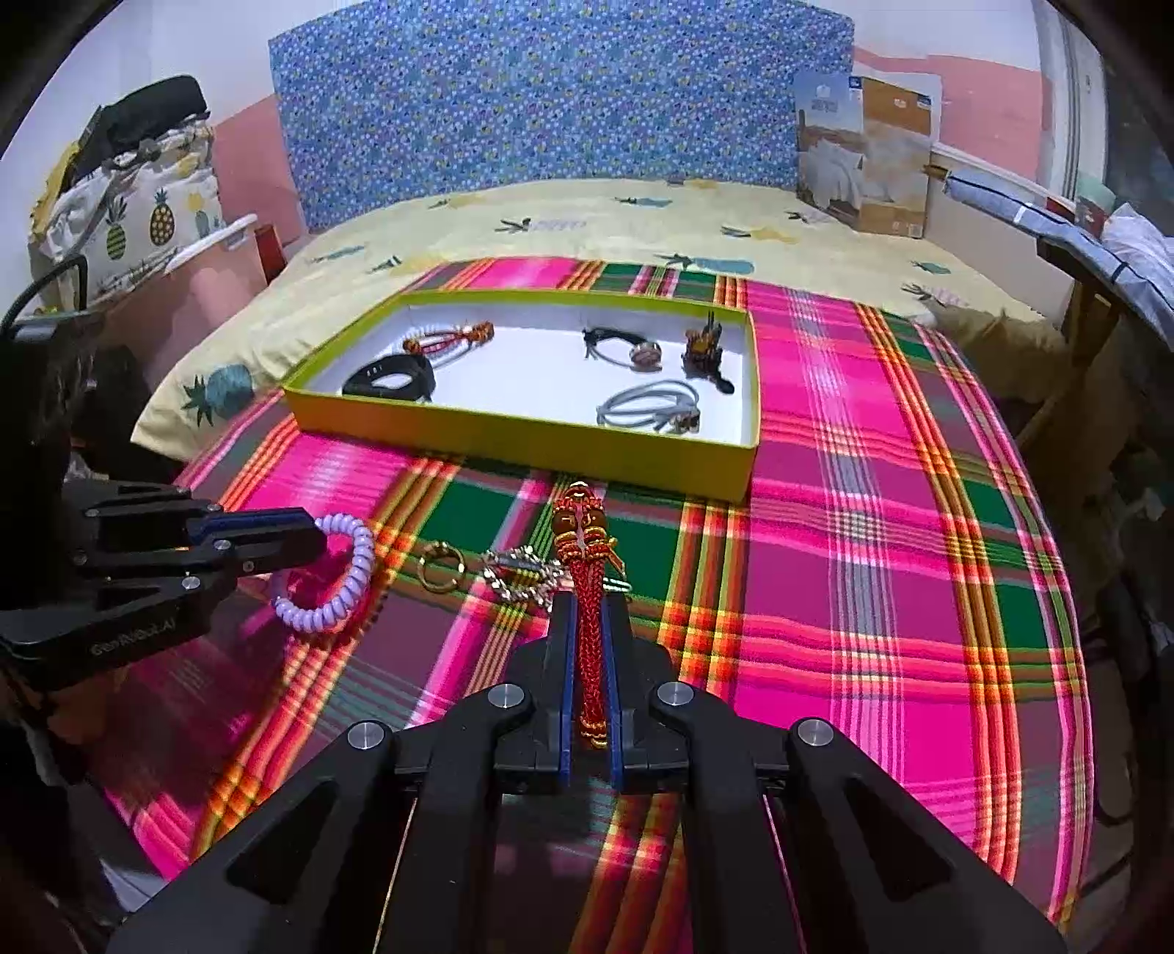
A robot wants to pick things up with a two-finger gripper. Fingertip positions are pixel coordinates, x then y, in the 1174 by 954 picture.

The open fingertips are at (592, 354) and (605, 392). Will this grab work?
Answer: No

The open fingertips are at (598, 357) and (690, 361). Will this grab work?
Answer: No

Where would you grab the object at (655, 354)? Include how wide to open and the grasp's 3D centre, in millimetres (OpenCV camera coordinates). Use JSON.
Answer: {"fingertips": [[631, 341], [658, 383]], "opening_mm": 56, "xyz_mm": [38, -85, 281]}

